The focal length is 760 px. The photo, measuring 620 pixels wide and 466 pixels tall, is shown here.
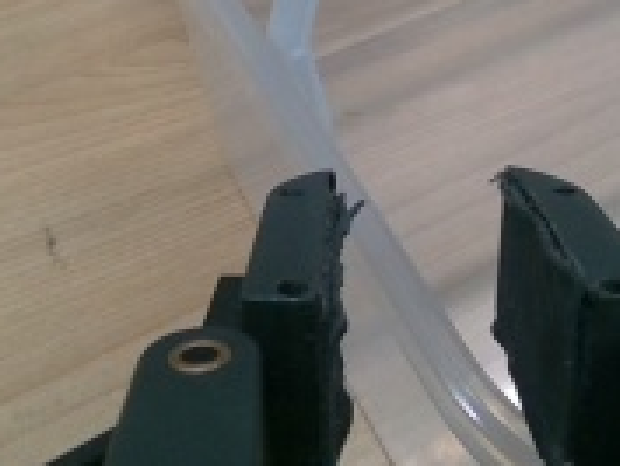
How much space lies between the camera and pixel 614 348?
0.075 m

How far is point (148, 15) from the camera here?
0.280 meters

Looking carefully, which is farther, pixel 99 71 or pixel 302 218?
pixel 99 71

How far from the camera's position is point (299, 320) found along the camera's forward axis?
0.077 m

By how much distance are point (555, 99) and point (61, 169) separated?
16.3cm

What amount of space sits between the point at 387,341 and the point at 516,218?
0.369ft

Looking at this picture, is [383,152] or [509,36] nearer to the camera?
[383,152]

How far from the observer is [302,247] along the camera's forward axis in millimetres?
86

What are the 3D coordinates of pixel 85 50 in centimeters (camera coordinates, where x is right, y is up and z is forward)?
(-8.0, 6.6, 27.2)

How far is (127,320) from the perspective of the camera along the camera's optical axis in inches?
8.46

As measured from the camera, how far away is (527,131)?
0.797 feet

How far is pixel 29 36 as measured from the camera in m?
0.276

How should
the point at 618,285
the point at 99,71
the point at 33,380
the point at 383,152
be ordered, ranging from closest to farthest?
1. the point at 618,285
2. the point at 33,380
3. the point at 383,152
4. the point at 99,71

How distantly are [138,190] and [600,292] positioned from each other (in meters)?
0.184

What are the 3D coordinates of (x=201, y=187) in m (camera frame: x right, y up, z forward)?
(-0.033, 0.014, 0.237)

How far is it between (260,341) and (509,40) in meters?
0.217

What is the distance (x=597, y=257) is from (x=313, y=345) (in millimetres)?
32

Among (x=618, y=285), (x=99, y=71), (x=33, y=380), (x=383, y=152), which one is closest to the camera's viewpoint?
(x=618, y=285)

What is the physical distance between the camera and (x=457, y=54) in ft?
0.861

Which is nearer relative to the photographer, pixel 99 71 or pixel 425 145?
pixel 425 145

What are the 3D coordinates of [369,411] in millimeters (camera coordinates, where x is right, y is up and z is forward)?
(16, -46, 197)

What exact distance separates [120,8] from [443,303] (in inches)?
6.50

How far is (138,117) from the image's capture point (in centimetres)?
25.4
